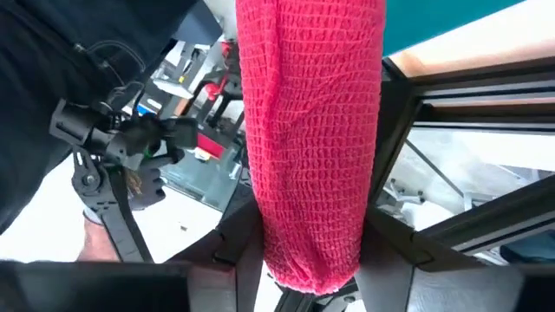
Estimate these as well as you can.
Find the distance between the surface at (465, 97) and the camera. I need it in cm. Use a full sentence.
In camera coordinates, the surface at (465, 97) has a depth of 24.2cm.
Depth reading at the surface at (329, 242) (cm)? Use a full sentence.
The surface at (329, 242) is at a depth of 8.4cm.
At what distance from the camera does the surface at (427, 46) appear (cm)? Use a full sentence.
Measured from the camera, the surface at (427, 46) is 23.3cm away.
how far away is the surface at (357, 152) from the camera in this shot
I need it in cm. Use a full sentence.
The surface at (357, 152) is at a depth of 8.3cm.
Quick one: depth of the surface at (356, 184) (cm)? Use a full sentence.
The surface at (356, 184) appears at a camera distance of 8.4cm.
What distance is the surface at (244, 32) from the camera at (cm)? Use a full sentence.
In camera coordinates, the surface at (244, 32) has a depth of 7.9cm.
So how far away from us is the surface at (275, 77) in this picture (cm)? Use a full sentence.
From where the picture was taken, the surface at (275, 77) is about 7.7cm away.
